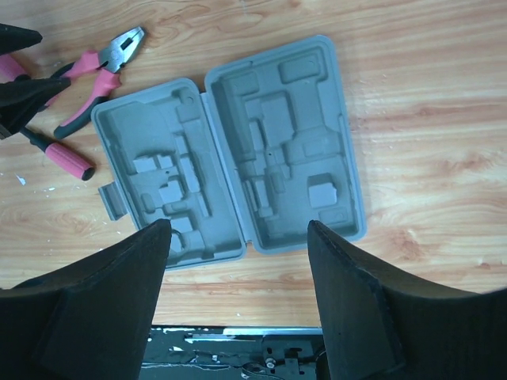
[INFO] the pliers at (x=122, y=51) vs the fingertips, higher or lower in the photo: higher
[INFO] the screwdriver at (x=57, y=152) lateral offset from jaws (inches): 8.5 to the left
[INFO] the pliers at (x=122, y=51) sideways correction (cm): 12.2 to the left
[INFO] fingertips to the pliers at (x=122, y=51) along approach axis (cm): 21.9
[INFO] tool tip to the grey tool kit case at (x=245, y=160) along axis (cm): 14.9
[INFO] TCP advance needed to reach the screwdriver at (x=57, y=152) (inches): 6.9
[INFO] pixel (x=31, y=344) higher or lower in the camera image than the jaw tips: lower
